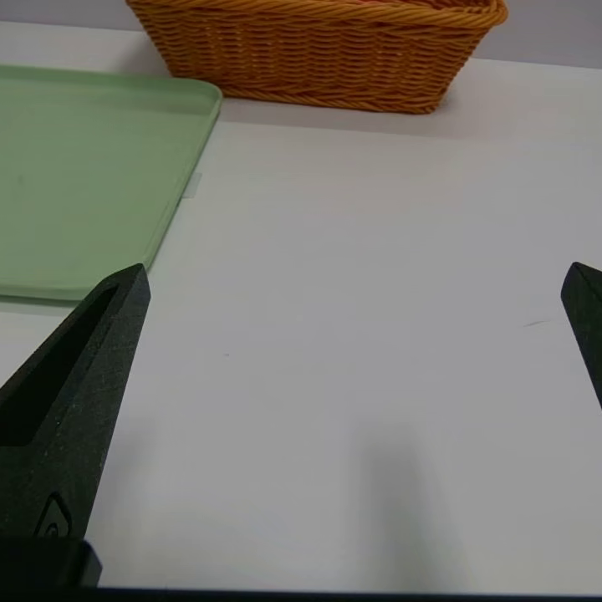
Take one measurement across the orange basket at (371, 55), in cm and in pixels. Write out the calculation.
True size ≈ 23.9 cm
Opposite edges: (162, 56), (468, 56)
Size in pixels = 468 − 162 = 306 px
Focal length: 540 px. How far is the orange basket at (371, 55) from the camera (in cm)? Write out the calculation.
Distance from the camera = focal length × true size ÷ size in pixels = 540 × 23.9 ÷ 306 = 42.2 cm
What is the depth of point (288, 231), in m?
0.319
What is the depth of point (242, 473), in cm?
20.3
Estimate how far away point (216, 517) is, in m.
0.191
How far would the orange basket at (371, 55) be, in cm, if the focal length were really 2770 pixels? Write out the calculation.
Distance from the camera = focal length × true size ÷ size in pixels = 2770 × 23.9 ÷ 306 = 216.3 cm
